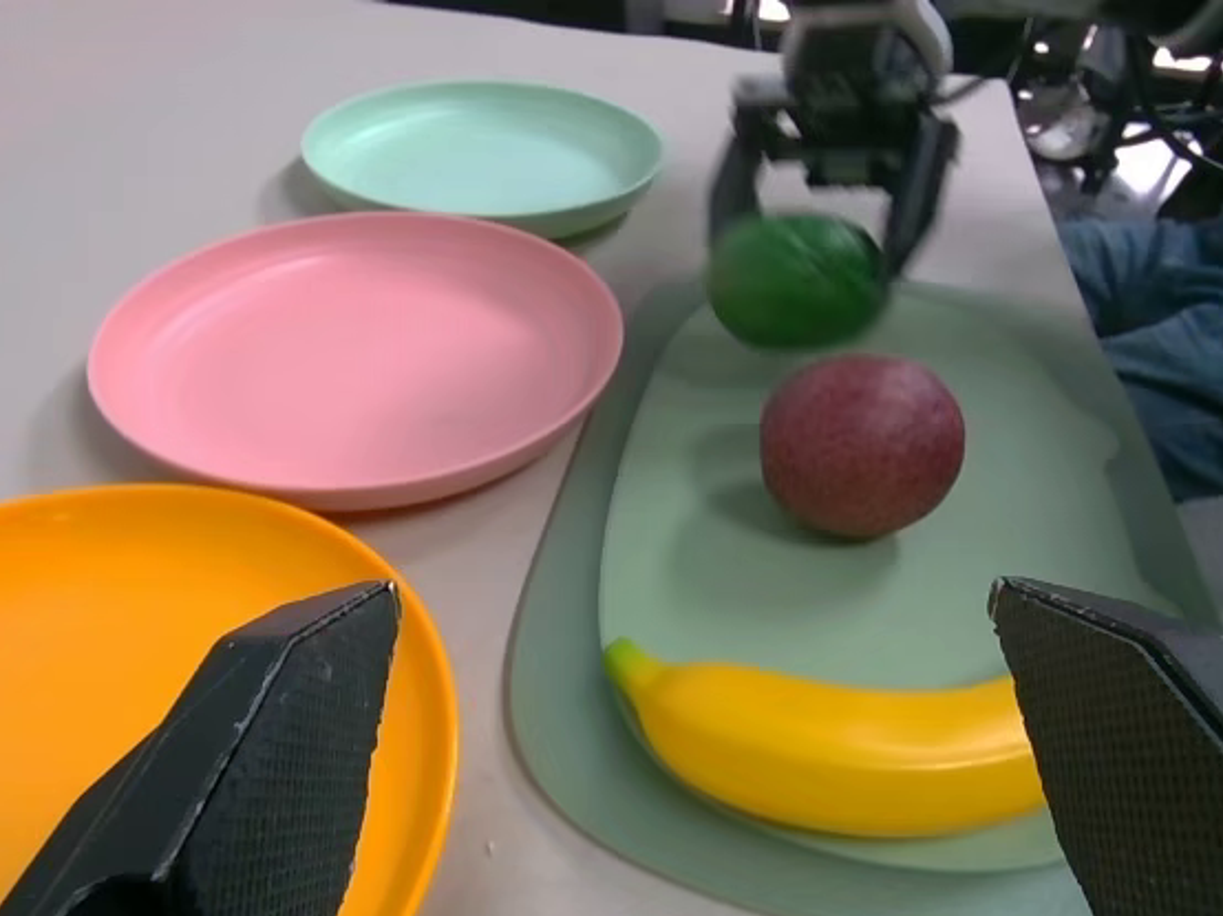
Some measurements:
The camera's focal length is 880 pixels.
Question: vertically in the picture, does the fruit at x=862, y=431 go down or up to reach the banana?
Answer: down

Question: Quick one: the fruit at x=862, y=431 wider than 2.8 cm?
Answer: yes

